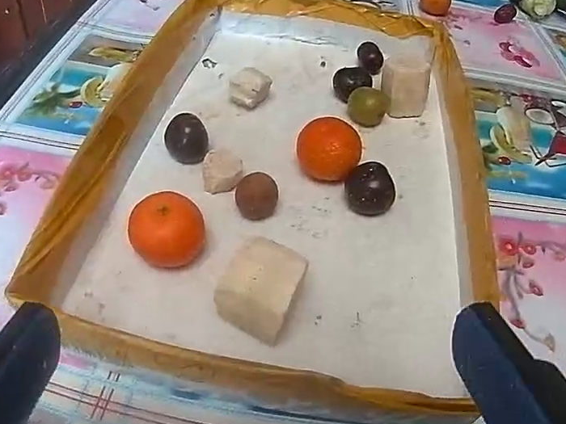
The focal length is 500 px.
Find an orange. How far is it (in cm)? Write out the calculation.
Position in the image: (165, 227)
Endpoints: (128, 230), (204, 230)
Apparent size = 204 − 128 = 76 px
True size ≈ 3.4 cm
Distance from the camera = focal length × true size ÷ apparent size = 500 × 3.4 ÷ 76 = 22.4 cm
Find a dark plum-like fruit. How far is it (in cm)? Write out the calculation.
Position in the image: (187, 136)
Endpoints: (186, 113), (186, 164)
Apparent size = 164 − 113 = 51 px
True size ≈ 2.8 cm
Distance from the camera = focal length × true size ÷ apparent size = 500 × 2.8 ÷ 51 = 27.5 cm
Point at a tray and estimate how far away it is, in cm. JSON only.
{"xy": [363, 347], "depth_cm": 19.8}
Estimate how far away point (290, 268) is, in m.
0.19
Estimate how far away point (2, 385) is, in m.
0.07
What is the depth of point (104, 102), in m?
0.33
